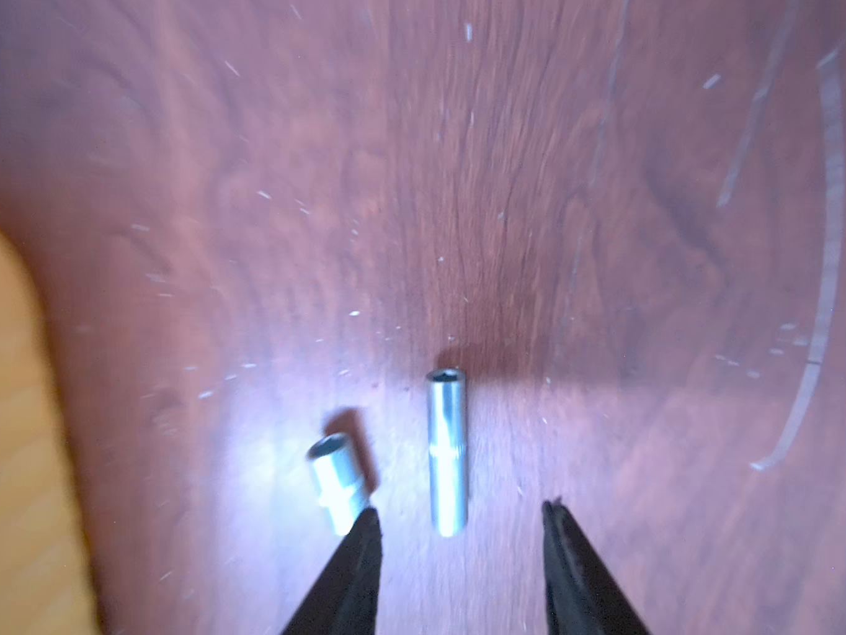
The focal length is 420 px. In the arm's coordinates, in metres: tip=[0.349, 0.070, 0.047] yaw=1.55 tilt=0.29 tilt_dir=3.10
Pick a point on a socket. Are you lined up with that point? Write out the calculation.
Socket: pixel (447, 452)
Going straight down, the gripper lands at: (472, 453)
Error right in the picture ≈ -0.007 m
Error up in the picture ≈ 0.002 m
Picture right, in the arm's axes = (cos(yaw), sin(yaw)) = (cos(1.55), sin(1.55)) = (0.021, 1.000)
Picture up, in the arm's axes = (-sin(yaw), cos(yaw)) = (-1.000, 0.021)
Move = error right × picture right + error up × picture up = -0.007 × (0.021, 1.000) + 0.002 × (-1.000, 0.021) = (-0.002, -0.007) m
Goal = tip + move = (0.349, 0.070) + (-0.002, -0.007) = (0.347, 0.063) m
Length of the move = √((-0.002)² + (-0.007)²) = 0.007 m
Lined up (within 0.02 m)? 0.007 < 0.02, so yes
